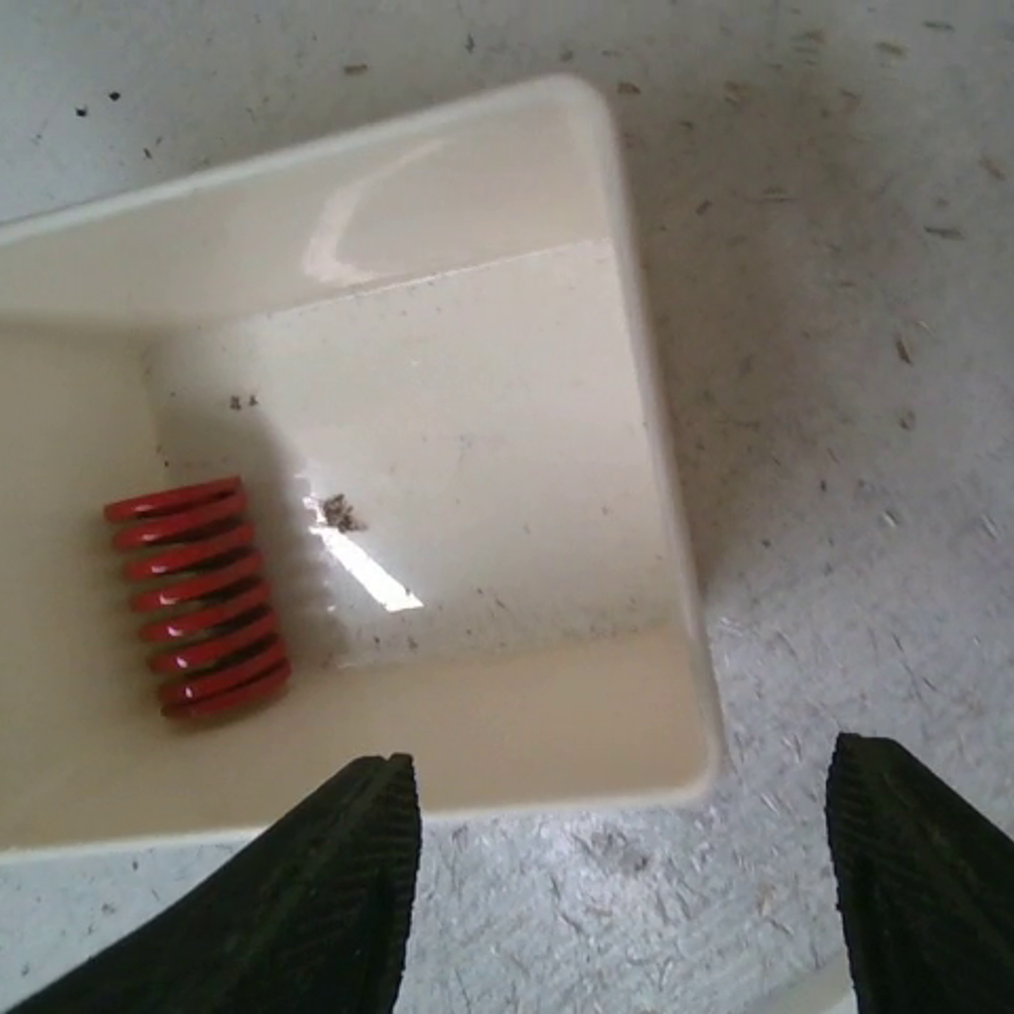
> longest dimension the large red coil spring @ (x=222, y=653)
51 millimeters
